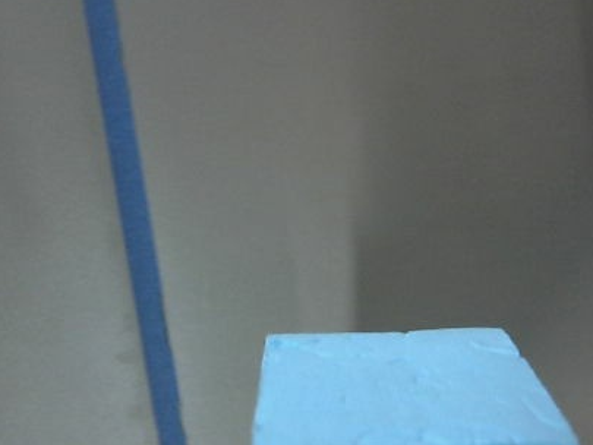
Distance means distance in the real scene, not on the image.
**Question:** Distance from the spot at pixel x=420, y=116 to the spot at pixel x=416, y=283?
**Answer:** 5.4 centimeters

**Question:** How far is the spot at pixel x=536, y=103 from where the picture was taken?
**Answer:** 21.1 centimeters

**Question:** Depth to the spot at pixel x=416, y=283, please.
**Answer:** 22.1 centimeters

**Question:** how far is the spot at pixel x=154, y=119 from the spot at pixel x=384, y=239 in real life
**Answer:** 8.3 centimeters

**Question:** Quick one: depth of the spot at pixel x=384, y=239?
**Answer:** 22.0 centimeters

